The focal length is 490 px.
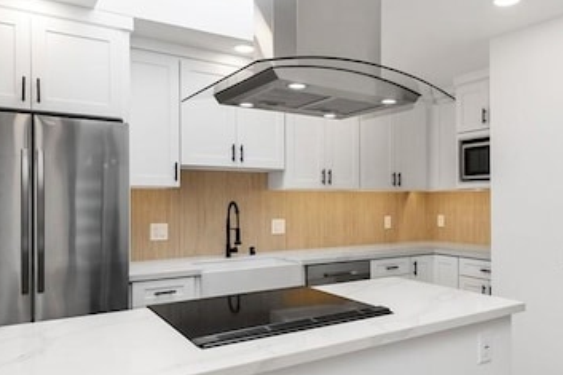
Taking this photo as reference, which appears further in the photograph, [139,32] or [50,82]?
[139,32]

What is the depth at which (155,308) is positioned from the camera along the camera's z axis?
1.97 metres

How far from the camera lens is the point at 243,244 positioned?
13.1 feet

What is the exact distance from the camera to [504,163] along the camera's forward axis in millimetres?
3186

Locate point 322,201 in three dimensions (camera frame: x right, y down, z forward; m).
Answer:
(0.40, 0.14, 4.50)

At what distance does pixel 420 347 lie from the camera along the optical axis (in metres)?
1.74

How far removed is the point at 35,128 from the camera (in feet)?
8.55

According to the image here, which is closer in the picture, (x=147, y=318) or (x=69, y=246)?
(x=147, y=318)

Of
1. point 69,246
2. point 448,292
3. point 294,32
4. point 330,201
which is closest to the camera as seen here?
point 294,32

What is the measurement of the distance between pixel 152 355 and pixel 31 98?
184 centimetres

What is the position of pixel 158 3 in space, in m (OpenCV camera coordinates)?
(-0.74, -1.12, 3.11)

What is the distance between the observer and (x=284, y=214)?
4.25 meters

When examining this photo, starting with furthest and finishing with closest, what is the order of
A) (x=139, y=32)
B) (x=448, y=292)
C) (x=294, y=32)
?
(x=139, y=32) → (x=448, y=292) → (x=294, y=32)

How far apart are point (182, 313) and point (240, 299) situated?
1.05 feet

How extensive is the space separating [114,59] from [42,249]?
3.69ft

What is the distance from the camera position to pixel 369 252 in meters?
4.10

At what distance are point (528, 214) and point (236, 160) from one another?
2055mm

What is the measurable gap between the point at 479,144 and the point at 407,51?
3.05 ft

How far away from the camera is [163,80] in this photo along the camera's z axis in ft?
11.1

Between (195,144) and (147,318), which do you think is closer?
(147,318)

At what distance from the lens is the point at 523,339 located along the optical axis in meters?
3.03

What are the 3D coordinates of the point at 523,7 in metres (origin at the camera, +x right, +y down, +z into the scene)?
(1.40, -1.04, 2.74)

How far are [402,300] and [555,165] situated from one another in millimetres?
1551
